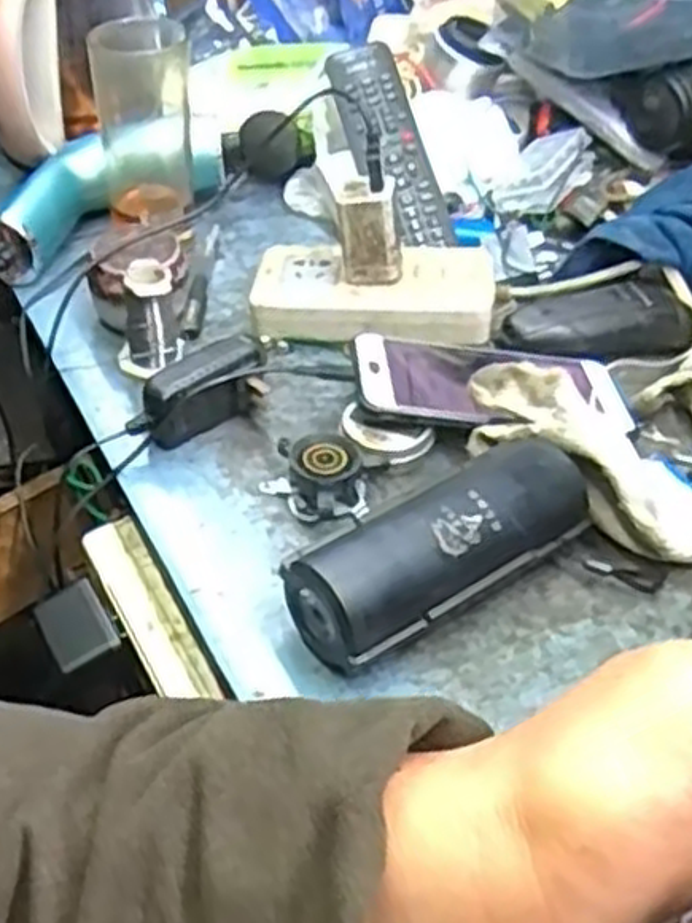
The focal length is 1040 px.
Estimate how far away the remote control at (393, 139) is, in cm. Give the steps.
Edges: (350, 46), (422, 247)
True size parallel to the image plane ≈ 15.2 cm
Size in pixels = √((422 - 350)² + (247 - 46)²) = 214 px
Depth = focal length · true size / size in pixels = 1040 · 15.2 / 214 = 73.9 cm
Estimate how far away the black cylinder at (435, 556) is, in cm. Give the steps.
Edges: (298, 630), (578, 468)
True size parallel to the image plane ≈ 15.2 cm
Size in pixels = √((578 - 298)² + (630 - 468)²) = 323 px
Depth = focal length · true size / size in pixels = 1040 · 15.2 / 323 = 48.9 cm
